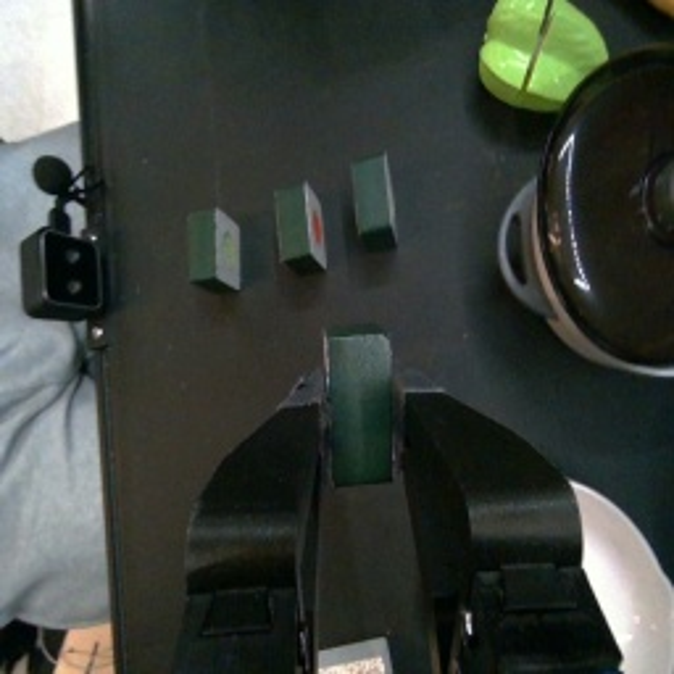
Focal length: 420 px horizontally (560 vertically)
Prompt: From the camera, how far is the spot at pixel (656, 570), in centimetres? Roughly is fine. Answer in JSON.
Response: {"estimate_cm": 22}

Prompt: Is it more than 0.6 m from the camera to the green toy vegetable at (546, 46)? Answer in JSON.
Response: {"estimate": false}

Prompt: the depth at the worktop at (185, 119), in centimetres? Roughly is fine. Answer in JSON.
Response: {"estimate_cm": 34}

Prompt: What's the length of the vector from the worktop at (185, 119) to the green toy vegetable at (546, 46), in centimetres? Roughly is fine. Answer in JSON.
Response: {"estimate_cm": 27}

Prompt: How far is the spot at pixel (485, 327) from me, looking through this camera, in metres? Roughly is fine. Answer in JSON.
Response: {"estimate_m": 0.27}

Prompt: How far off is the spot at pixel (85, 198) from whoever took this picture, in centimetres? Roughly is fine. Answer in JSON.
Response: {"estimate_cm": 35}

